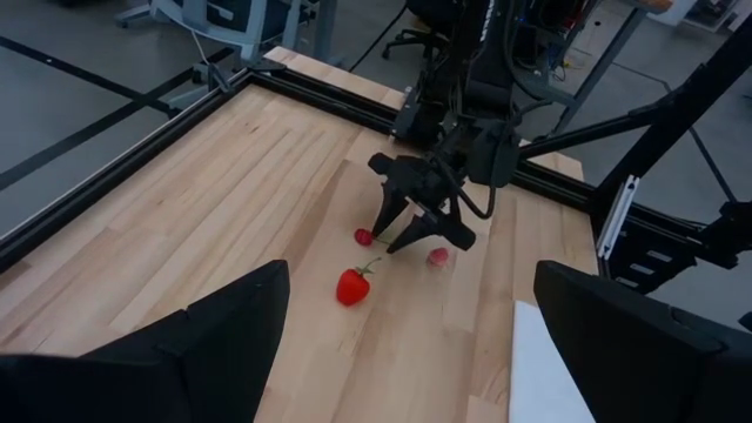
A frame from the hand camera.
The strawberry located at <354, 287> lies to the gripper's left.
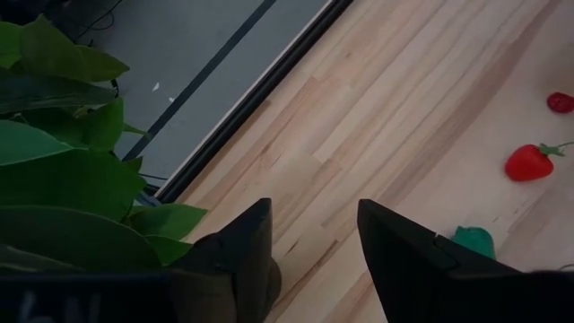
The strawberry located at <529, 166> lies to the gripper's right.
